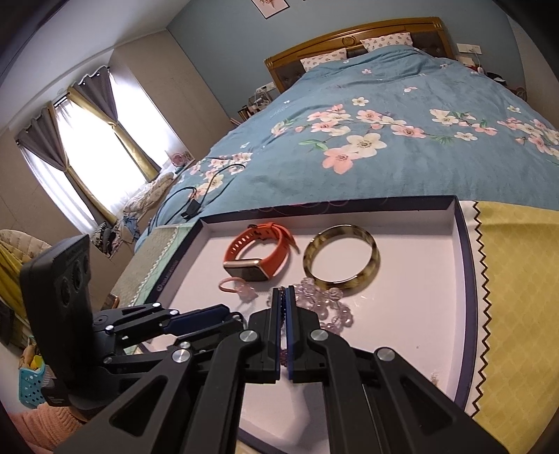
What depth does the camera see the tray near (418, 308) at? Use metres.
In camera coordinates, the tray near (418, 308) has a depth of 0.114 m.
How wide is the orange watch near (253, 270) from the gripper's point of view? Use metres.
The true width of the orange watch near (253, 270) is 0.064 m.
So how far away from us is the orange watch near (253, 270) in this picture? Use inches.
The estimated depth of the orange watch near (253, 270) from the camera is 7.1 in.
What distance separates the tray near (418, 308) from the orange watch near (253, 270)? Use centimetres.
A string stretched from the tray near (418, 308) to the orange watch near (253, 270) would measure 13.2 cm.
